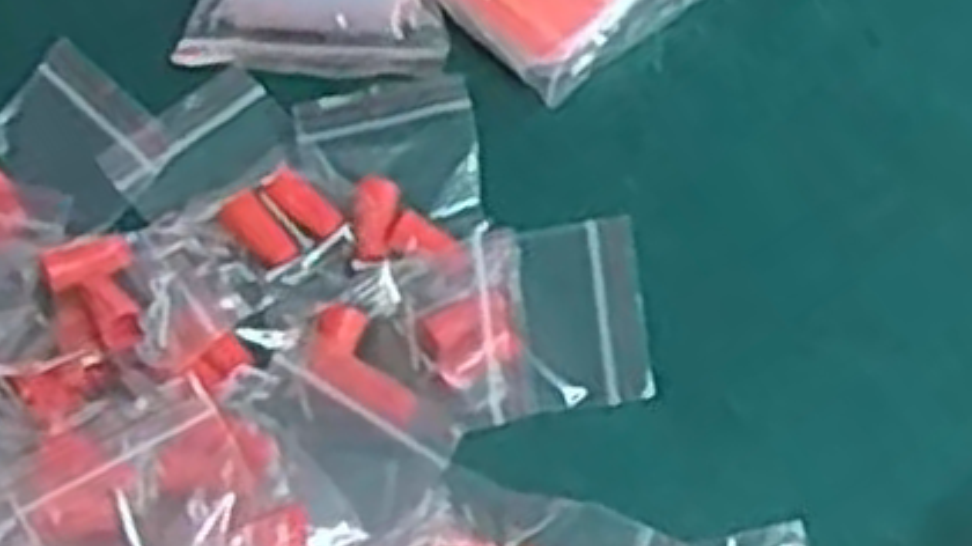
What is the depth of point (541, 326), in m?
0.413
